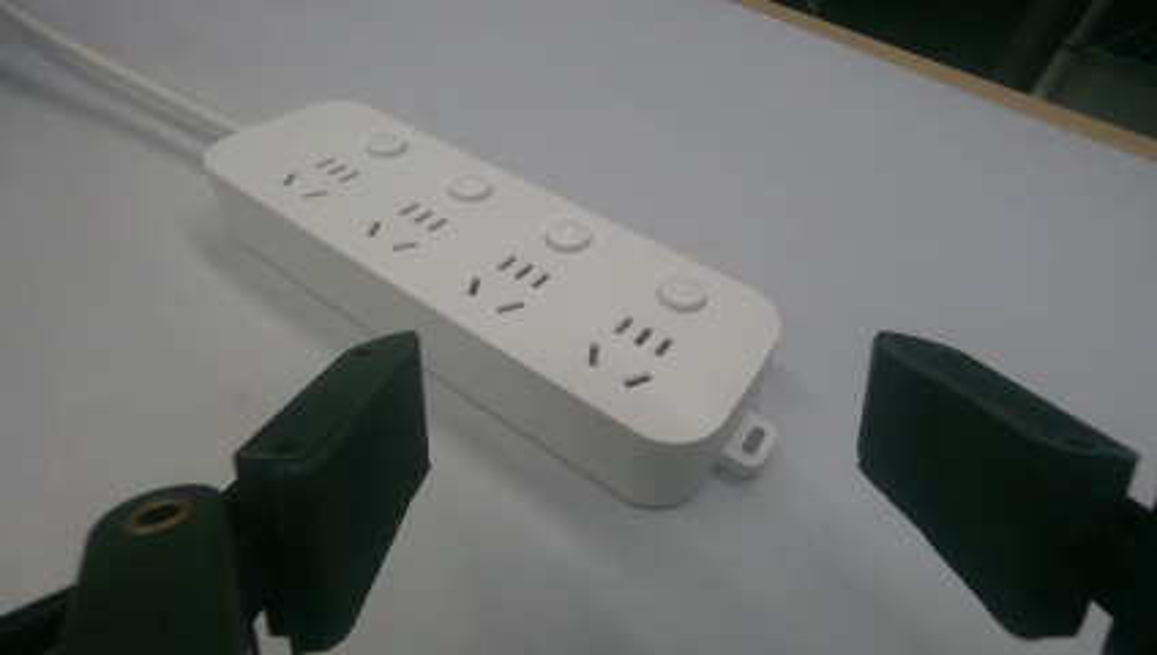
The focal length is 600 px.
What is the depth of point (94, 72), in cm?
30.4
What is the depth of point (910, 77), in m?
0.393
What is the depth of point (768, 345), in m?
0.162
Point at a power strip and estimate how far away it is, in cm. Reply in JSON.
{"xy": [604, 342], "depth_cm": 15.8}
